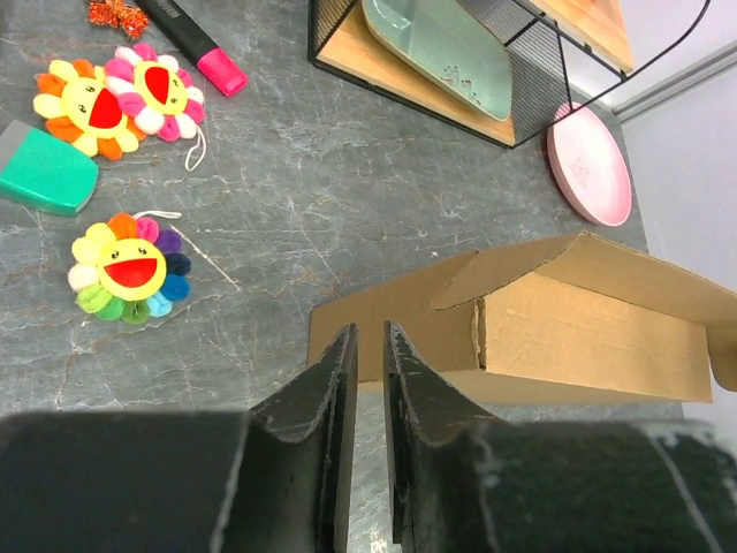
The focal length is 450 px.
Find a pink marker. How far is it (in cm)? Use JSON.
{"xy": [169, 17], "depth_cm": 34.8}
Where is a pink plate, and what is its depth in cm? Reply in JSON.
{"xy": [587, 161], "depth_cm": 70.3}
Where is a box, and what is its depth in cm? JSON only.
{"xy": [571, 317], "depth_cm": 26.4}
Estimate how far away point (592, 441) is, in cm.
3.4
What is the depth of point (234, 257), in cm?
34.4
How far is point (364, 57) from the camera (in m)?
0.460
